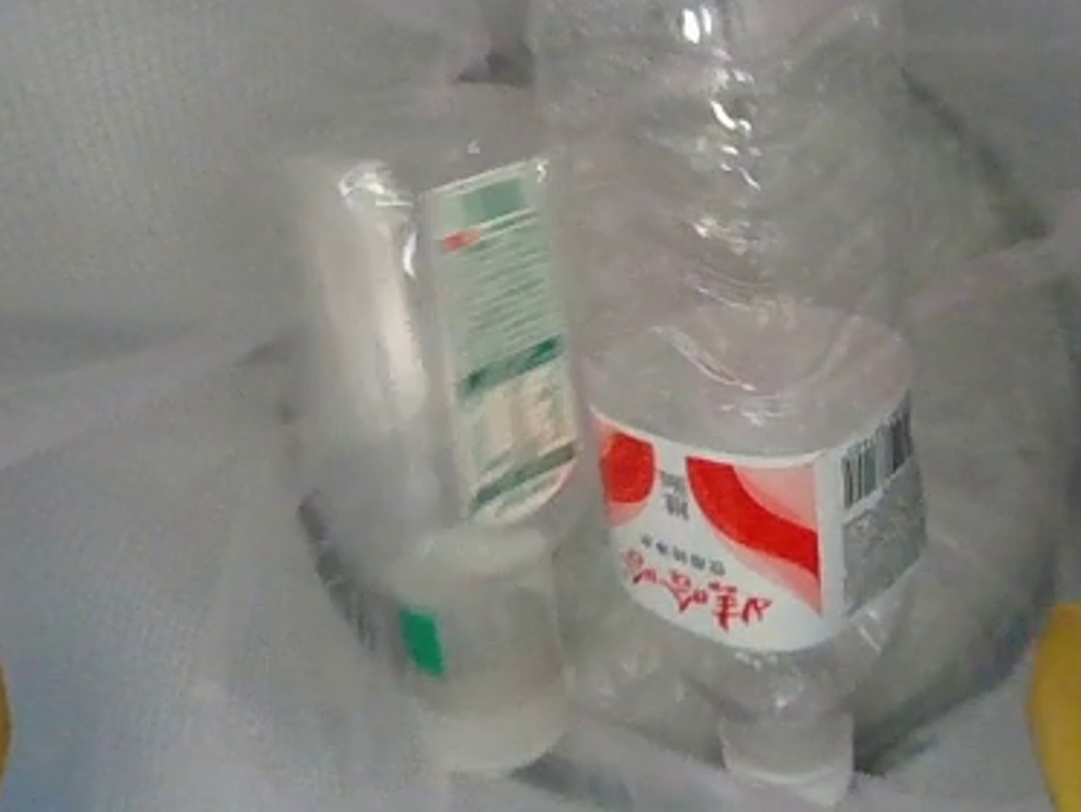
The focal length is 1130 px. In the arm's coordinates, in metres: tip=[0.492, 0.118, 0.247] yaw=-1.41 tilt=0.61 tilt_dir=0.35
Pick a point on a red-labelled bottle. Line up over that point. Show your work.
Red-labelled bottle: at (750, 530)
Going straight down, the gripper lands at: (611, 514)
Gap right in the picture ≈ 0.028 m
Gap up in the picture ≈ -0.003 m
Picture right, in the arm's axes = (cos(yaw), sin(yaw)) = (cos(-1.41), sin(-1.41)) = (0.160, -0.987)
Picture up, in the arm's axes = (-sin(yaw), cos(yaw)) = (0.987, 0.160)
Move = gap right · picture right + gap up · picture up = 0.028 · (0.160, -0.987) + (-0.003) · (0.987, 0.160) = (0.002, -0.028) m
Target = tip + move = (0.492, 0.118) + (0.002, -0.028) = (0.494, 0.090) m
Length of the move = √(0.002² + (-0.028)²) = 0.028 m
Lined up before moving (within 0.02 m)? 0.028 ≥ 0.02, so no
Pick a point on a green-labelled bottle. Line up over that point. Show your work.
Green-labelled bottle: at (489, 327)
Going straight down, the gripper lands at: (611, 514)
Gap right in the picture ≈ -0.027 m
Gap up in the picture ≈ 0.043 m
Picture right, in the arm's axes = (cos(yaw), sin(yaw)) = (cos(-1.41), sin(-1.41)) = (0.160, -0.987)
Picture up, in the arm's axes = (-sin(yaw), cos(yaw)) = (0.987, 0.160)
Move = gap right · picture right + gap up · picture up = -0.027 · (0.160, -0.987) + 0.043 · (0.987, 0.160) = (0.038, 0.034) m
Target = tip + move = (0.492, 0.118) + (0.038, 0.034) = (0.530, 0.152) m
Length of the move = √(0.038² + 0.034²) = 0.051 m
Lined up before moving (within 0.02 m)? 0.051 ≥ 0.02, so no
